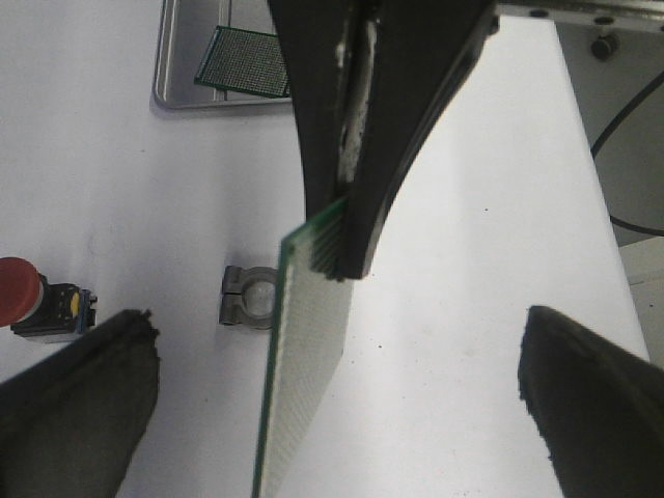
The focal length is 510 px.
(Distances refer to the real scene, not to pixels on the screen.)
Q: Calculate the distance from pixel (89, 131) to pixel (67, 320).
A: 16.4 cm
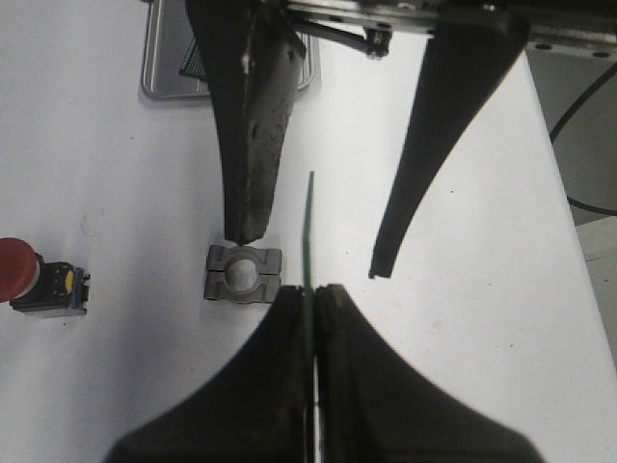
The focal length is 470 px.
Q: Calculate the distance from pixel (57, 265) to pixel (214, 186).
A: 12.1 cm
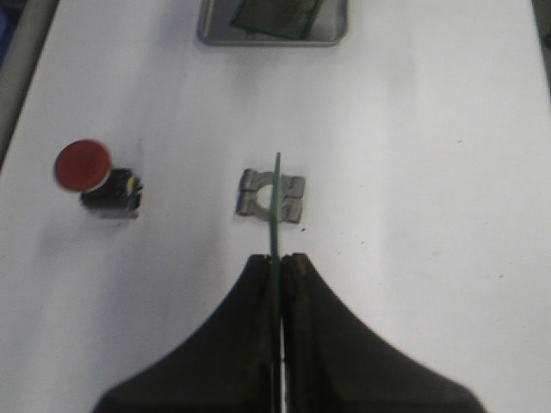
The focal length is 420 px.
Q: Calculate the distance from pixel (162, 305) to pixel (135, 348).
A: 3.6 cm
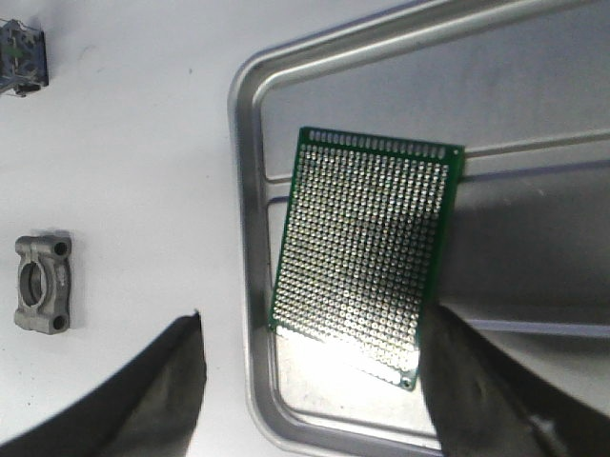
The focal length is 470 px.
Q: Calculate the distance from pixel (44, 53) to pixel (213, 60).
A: 13.2 cm
